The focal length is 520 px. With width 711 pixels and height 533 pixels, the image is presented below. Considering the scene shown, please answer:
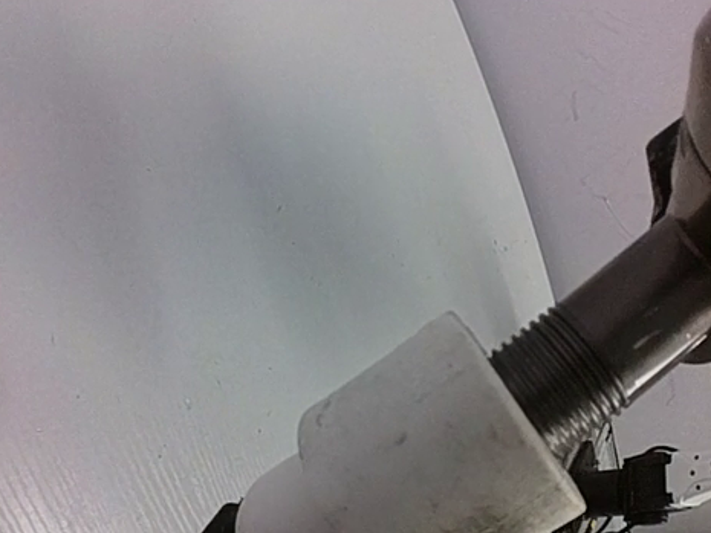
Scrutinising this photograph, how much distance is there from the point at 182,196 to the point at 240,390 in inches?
4.39

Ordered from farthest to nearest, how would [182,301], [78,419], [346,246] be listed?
1. [346,246]
2. [182,301]
3. [78,419]

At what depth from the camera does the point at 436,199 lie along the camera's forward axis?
50.3 centimetres

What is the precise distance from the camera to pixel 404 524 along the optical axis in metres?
0.063

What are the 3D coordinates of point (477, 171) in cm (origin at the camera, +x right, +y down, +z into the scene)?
(14.5, -11.3, 60.0)

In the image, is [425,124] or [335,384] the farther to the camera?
[425,124]

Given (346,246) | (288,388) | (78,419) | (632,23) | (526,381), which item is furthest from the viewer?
(632,23)

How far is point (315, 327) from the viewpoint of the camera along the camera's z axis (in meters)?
0.333

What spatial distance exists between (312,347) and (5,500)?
204 mm

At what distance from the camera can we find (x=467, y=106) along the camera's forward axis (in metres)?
0.629

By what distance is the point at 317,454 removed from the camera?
71 mm

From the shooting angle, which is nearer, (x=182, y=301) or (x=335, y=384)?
(x=182, y=301)

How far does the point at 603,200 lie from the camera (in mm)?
676

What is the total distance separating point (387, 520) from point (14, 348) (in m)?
0.194

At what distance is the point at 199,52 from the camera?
0.306m

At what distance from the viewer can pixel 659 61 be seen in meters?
0.587

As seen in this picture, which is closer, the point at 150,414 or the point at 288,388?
the point at 150,414

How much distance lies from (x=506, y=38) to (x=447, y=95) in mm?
215

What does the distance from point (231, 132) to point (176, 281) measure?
10.7cm

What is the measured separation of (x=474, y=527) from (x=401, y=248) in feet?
1.233

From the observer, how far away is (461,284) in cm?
50.0

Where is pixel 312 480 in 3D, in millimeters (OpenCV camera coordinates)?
(-6, 31, 70)

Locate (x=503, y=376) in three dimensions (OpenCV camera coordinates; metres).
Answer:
(0.020, 0.015, 0.067)
